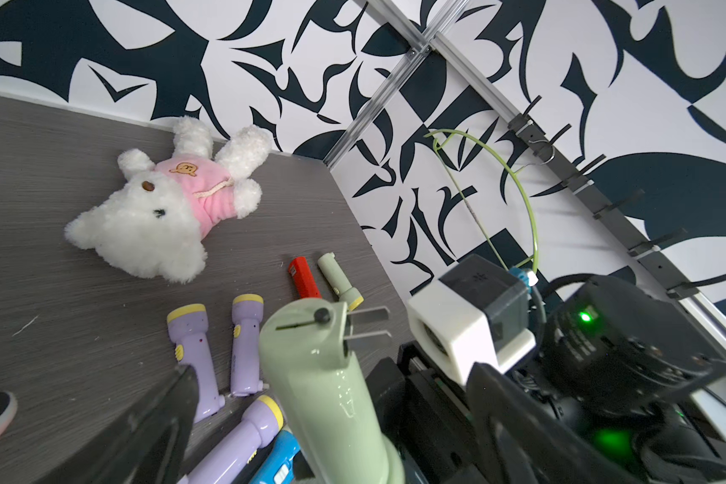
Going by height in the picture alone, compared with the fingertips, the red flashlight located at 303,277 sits higher.
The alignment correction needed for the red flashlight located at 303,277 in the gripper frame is 1.8 in to the left and 9.4 in down.
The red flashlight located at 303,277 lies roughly 17.3 in from the fingertips.
